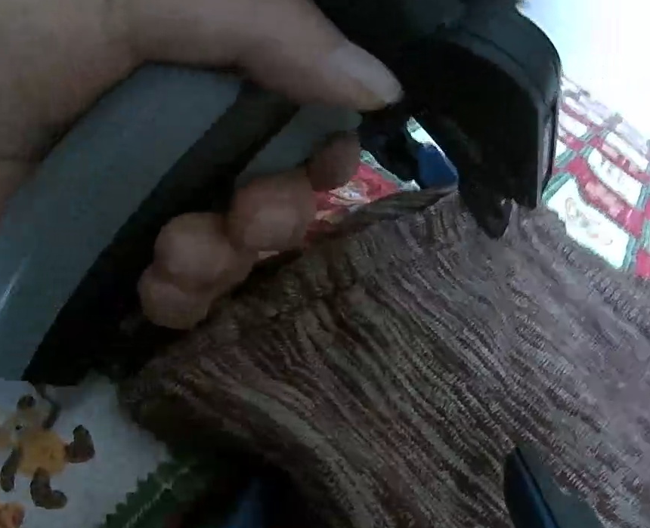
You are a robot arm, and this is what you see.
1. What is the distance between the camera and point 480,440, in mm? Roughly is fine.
116 millimetres
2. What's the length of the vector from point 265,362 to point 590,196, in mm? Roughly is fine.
317 millimetres
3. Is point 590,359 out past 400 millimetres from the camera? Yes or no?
No
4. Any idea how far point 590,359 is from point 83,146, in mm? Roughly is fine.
176 millimetres
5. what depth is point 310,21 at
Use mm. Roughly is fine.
77 millimetres
